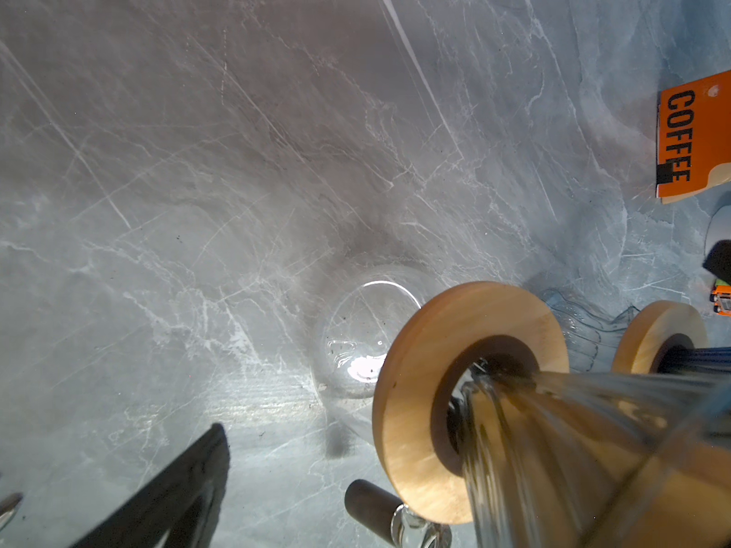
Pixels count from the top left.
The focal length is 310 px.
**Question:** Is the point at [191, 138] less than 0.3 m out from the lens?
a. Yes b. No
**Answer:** a. Yes

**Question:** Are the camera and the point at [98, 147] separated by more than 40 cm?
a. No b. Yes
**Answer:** a. No

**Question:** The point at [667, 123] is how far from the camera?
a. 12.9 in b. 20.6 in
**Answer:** a. 12.9 in

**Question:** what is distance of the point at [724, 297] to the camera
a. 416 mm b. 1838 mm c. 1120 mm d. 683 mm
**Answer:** a. 416 mm

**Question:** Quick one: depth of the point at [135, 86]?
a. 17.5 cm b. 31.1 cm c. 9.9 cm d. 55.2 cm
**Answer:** a. 17.5 cm

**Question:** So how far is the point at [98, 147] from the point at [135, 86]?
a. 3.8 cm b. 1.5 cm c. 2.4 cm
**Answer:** a. 3.8 cm

